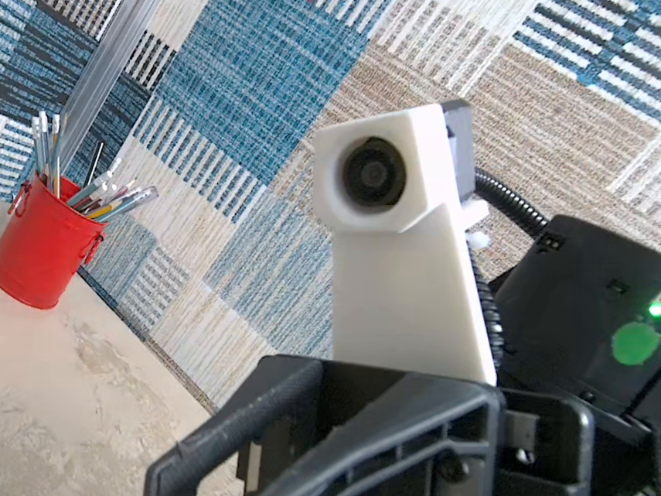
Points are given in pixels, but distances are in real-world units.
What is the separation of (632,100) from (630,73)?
0.024 m

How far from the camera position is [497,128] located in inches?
25.82

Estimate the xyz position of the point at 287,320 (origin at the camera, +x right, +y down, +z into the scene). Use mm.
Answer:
(-58, 87, 682)

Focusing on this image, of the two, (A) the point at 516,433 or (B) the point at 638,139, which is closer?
(A) the point at 516,433

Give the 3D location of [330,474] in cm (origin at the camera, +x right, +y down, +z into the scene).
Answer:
(0.0, 4.6, 11.5)

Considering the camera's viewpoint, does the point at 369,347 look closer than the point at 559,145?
Yes

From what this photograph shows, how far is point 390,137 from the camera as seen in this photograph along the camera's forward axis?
0.168 m

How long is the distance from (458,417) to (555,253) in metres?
0.099

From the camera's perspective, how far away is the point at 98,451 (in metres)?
0.399

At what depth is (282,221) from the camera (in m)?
0.689

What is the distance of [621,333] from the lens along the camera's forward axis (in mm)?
219

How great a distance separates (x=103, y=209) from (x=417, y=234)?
1.356ft

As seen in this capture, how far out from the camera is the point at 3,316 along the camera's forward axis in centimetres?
44.4

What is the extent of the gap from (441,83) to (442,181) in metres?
0.526

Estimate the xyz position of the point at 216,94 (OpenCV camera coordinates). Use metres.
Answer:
(-0.156, -0.193, 0.711)

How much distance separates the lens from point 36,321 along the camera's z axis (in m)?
0.484

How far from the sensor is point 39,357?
0.438m

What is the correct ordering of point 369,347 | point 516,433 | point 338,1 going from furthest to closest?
1. point 338,1
2. point 369,347
3. point 516,433

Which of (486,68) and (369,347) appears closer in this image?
(369,347)

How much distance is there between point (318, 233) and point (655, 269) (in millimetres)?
479

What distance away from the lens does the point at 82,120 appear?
0.732 meters

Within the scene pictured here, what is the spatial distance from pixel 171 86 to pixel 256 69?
12.2cm

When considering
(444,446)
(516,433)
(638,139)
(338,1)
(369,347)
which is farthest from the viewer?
(338,1)
